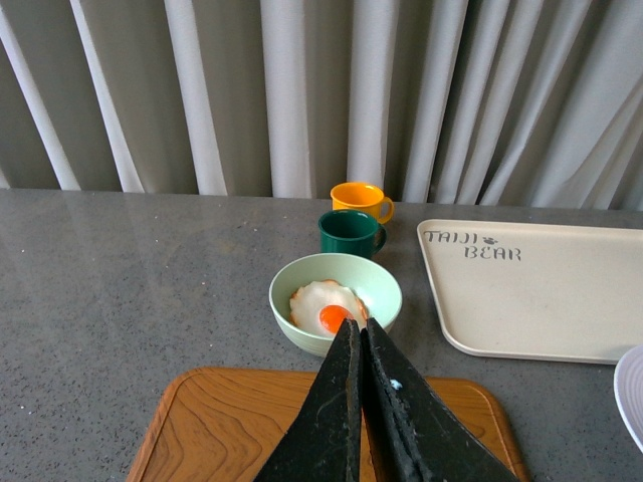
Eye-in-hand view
Quick one: depth of the spot at pixel <564, 346>? Roughly is fine.
402 mm
how far the spot at pixel <623, 368> from the spot at pixel <178, 123>
Roughly is fine.
666 mm
Find which of the spot at pixel <178, 123> and the spot at pixel <142, 371> lies farther from the camera.
the spot at pixel <178, 123>
What distance is the spot at pixel <345, 292> from the camera at? Roughly is fine.
432 mm
